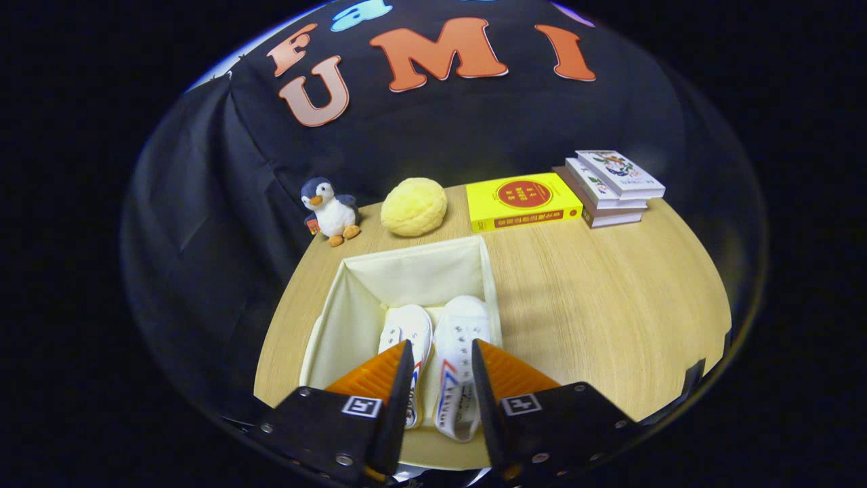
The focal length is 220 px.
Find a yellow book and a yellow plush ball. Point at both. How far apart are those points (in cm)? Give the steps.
Yellow book: at (519, 200), depth ≈ 49.1 cm
Yellow plush ball: at (414, 205), depth ≈ 48.4 cm
Offset across the image ≈ 24.6 cm
Depth offset = 49.1 - 48.4 = 0.7 cm
Distance = √(offset across the image² + depth offset²) = √(24.6² + 0.7²) = 24.6 cm
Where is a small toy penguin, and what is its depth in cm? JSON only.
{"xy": [335, 219], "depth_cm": 60.1}
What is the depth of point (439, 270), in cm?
28.8
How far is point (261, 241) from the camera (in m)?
0.833
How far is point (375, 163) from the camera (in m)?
0.771
